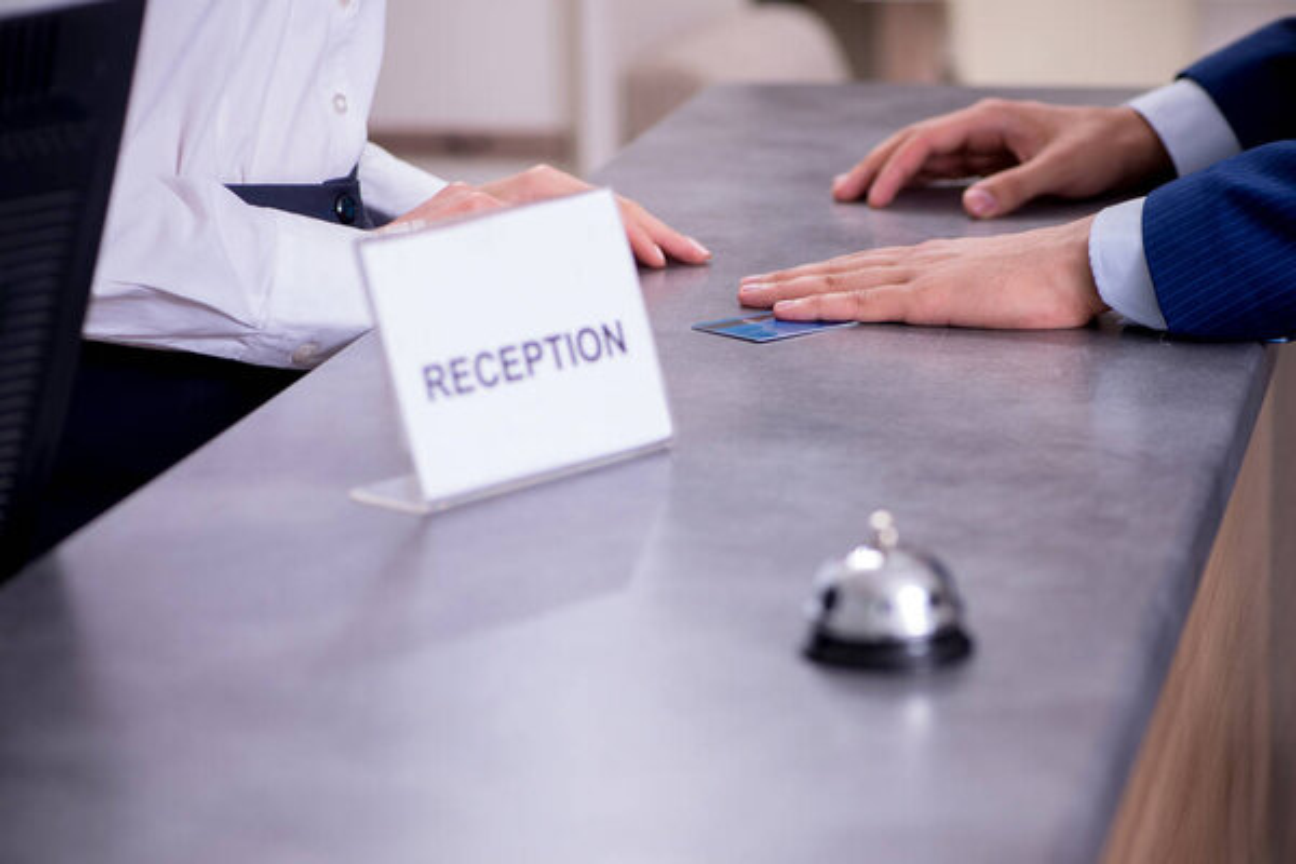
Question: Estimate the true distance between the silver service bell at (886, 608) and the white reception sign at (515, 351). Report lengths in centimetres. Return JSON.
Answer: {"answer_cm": 31}

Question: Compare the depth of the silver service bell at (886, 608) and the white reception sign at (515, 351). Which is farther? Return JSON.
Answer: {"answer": "white reception sign"}

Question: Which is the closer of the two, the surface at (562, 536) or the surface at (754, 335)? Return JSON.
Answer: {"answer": "surface at (562, 536)"}

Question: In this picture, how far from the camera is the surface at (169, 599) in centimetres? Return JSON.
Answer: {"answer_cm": 144}

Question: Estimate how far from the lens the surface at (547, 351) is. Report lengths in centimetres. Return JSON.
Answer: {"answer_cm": 156}

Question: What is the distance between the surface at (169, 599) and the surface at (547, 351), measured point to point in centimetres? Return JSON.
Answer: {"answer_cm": 27}

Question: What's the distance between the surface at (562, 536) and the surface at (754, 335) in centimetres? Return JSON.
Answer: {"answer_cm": 37}

